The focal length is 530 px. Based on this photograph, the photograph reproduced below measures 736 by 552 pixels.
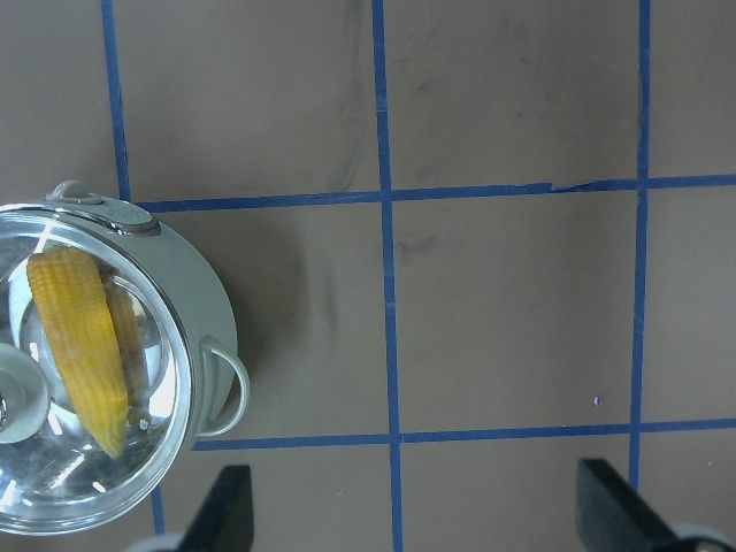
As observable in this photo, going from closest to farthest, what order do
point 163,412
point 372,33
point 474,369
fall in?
point 163,412
point 372,33
point 474,369

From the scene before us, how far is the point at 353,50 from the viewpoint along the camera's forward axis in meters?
0.48

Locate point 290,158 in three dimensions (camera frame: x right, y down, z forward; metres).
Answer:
(-0.078, -0.106, 0.491)

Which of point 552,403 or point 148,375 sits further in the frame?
point 552,403

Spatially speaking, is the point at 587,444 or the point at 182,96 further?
the point at 587,444

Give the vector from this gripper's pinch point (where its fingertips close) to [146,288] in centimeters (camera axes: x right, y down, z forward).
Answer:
(-17.7, -4.9, 22.7)

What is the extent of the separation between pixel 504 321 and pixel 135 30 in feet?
1.42

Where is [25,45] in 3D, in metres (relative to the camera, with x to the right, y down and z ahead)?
(-0.317, -0.206, 0.478)

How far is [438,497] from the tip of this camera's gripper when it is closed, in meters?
0.42

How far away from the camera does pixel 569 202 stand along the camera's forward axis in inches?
19.51

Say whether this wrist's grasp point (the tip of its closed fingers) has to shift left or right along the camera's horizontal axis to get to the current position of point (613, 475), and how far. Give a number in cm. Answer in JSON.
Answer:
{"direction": "right", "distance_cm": 4.9}

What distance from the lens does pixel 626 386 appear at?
52.0 cm

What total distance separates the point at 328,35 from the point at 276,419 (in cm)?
36.6

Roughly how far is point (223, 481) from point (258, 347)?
392mm

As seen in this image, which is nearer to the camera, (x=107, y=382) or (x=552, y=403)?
(x=107, y=382)

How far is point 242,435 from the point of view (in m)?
0.53

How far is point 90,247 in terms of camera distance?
0.38 meters

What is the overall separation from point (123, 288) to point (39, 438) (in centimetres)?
13.7

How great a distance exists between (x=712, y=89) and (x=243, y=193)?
0.44 m

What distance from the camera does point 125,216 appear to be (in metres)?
0.42

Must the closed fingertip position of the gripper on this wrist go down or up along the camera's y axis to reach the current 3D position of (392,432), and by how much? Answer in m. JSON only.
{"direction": "down", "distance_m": 0.100}

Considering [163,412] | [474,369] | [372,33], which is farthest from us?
[474,369]

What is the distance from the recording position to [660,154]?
489 mm

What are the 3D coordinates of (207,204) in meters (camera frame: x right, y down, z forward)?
(-0.157, -0.064, 0.498)

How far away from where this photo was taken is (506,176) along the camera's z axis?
1.615ft

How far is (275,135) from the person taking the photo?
0.49 meters

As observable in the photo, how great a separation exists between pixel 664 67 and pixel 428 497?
1.530 ft
